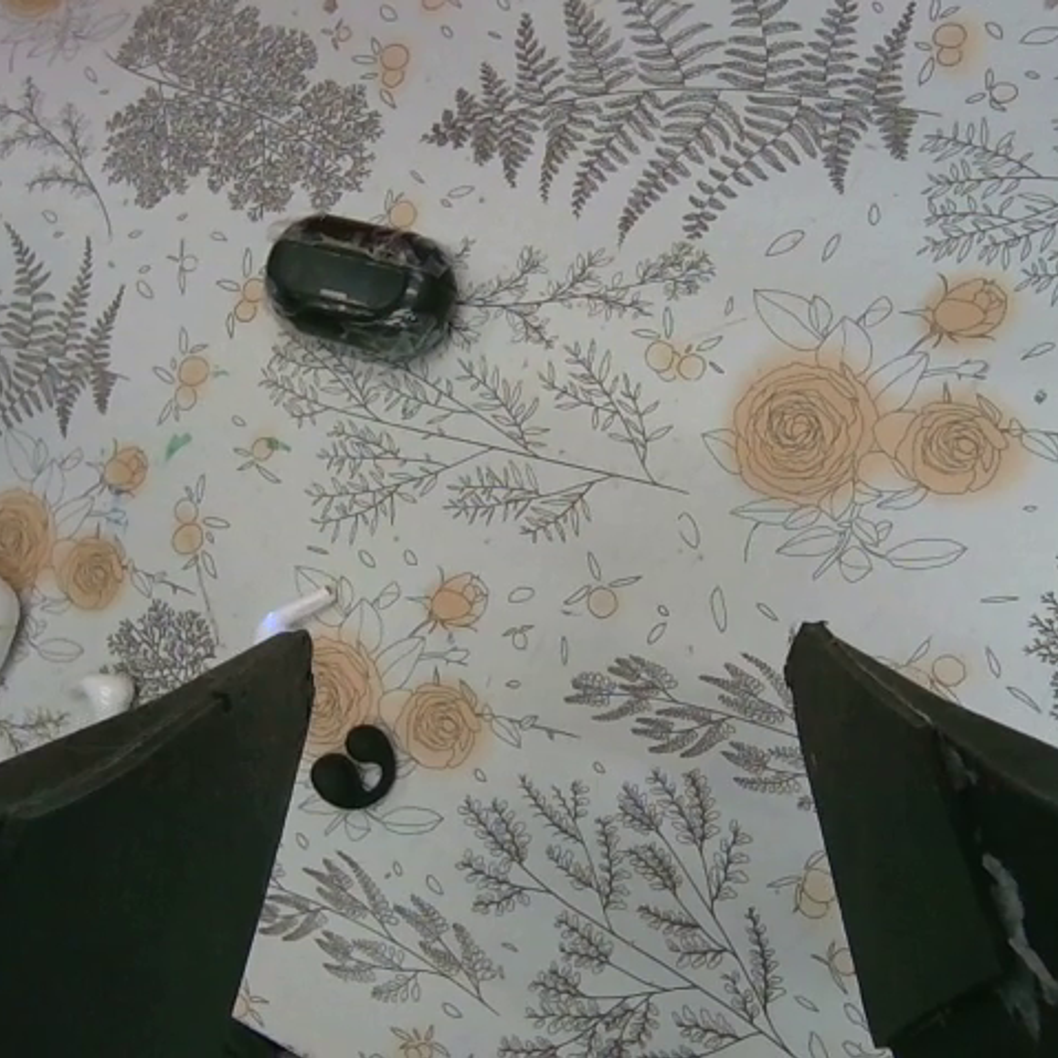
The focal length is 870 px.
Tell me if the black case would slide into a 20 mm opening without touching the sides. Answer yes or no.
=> no
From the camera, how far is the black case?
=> Approximately 268 mm.
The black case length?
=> 65 mm, roughly.
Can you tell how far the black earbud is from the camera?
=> Roughly 276 mm.
